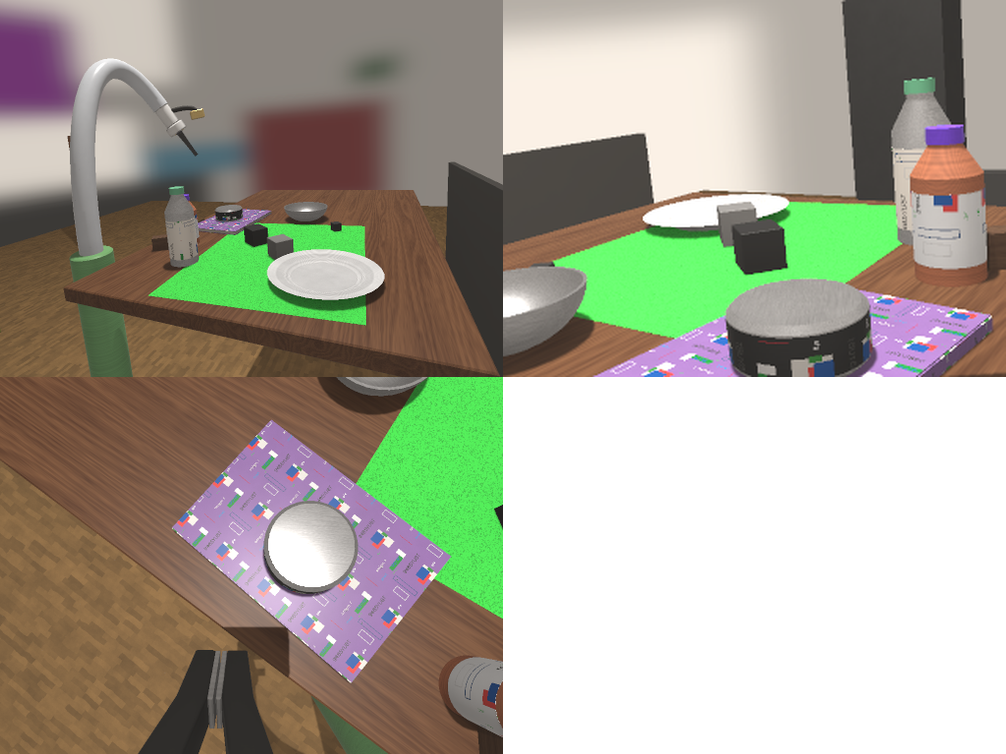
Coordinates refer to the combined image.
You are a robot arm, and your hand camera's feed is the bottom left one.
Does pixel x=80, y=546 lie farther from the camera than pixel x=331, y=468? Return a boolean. true
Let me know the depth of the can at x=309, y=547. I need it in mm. 280
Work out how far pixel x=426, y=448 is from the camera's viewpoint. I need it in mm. 339
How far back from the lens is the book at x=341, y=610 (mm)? 305
